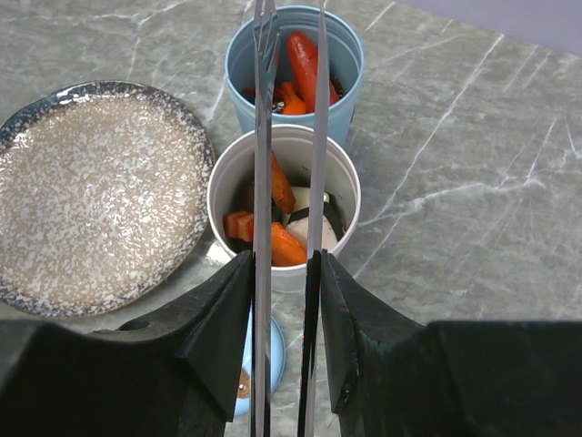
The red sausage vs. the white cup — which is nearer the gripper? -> white cup
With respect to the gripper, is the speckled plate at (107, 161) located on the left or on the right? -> left
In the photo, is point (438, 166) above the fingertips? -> yes
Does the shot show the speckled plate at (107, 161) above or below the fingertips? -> above
